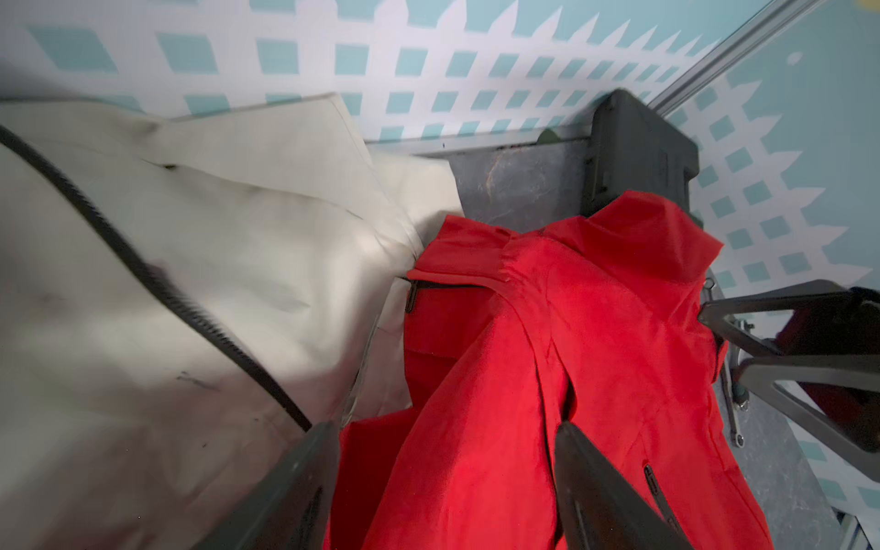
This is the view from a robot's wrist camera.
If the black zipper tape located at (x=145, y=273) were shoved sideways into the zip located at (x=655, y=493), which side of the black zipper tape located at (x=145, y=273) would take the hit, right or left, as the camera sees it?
right
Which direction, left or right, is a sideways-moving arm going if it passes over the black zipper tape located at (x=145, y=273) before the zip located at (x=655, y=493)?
right
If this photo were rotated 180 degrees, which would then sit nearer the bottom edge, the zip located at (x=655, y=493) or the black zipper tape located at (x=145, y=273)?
the black zipper tape
